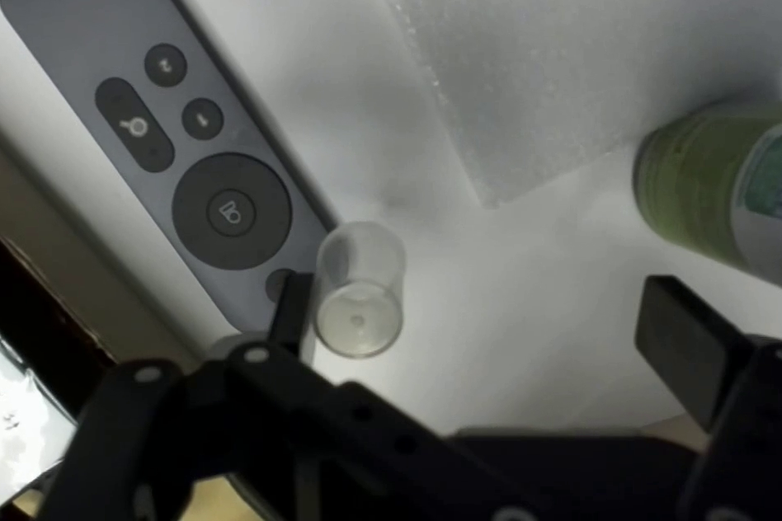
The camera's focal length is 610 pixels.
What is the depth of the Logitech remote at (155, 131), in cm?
19.6
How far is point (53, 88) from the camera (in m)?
0.191
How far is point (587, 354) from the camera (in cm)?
21.9
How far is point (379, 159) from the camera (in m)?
0.200
